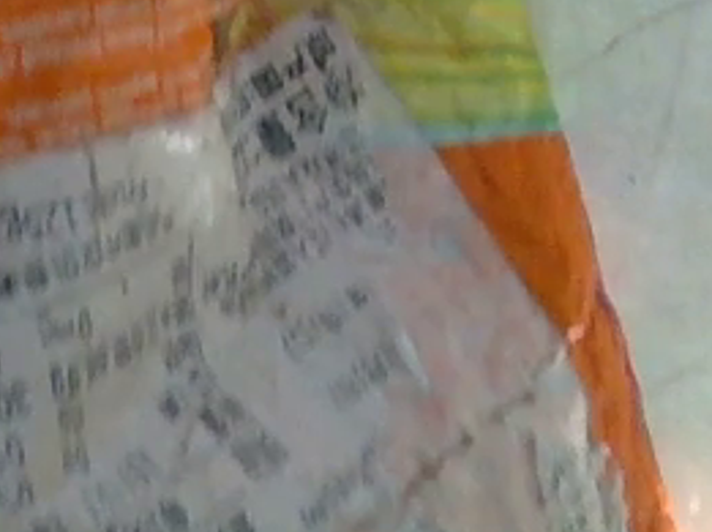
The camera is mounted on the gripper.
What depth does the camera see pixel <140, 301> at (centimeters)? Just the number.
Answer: 6.9
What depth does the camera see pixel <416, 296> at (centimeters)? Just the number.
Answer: 8.0
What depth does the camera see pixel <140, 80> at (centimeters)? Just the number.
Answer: 6.8
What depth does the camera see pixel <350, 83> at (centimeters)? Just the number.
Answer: 8.3
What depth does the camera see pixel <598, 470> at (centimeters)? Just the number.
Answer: 8.6
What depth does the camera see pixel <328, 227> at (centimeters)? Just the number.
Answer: 7.9
